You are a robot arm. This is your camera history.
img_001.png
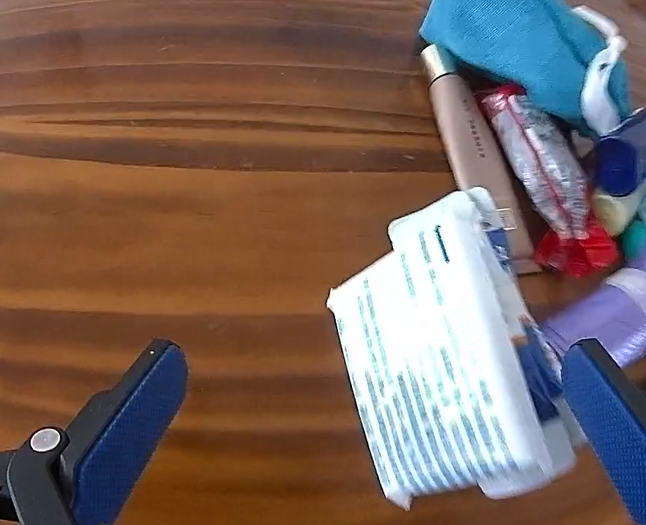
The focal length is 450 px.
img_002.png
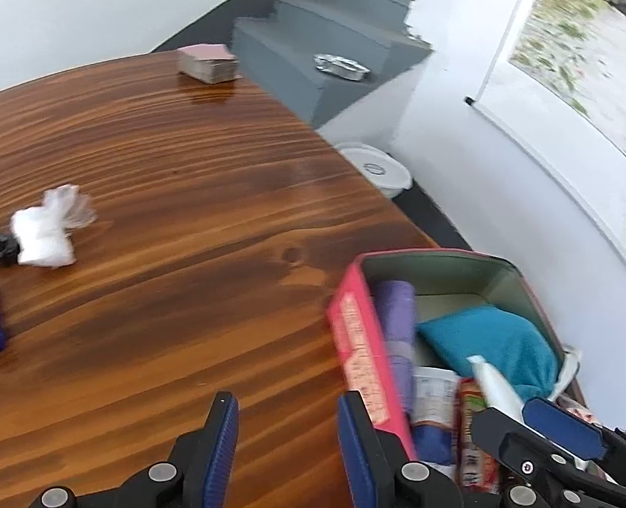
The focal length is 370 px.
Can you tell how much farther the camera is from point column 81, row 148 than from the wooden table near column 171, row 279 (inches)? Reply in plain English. By about 3.7 inches.
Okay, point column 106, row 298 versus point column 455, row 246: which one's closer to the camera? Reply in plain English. Point column 106, row 298 is the nearer one.
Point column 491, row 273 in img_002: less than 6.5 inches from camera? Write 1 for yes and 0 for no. 0
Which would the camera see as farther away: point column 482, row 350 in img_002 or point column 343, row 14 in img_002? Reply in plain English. Point column 343, row 14 in img_002 is the more distant one.
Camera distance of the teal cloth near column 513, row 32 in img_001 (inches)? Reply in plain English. Maybe 6.3 inches.
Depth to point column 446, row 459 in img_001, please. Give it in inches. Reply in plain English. The depth is 4.6 inches.
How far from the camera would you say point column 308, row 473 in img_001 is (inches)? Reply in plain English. 5.1 inches from the camera.
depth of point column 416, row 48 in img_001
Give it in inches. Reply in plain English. Maybe 9.3 inches.
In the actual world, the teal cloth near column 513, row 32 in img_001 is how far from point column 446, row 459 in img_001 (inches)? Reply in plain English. About 6.6 inches.
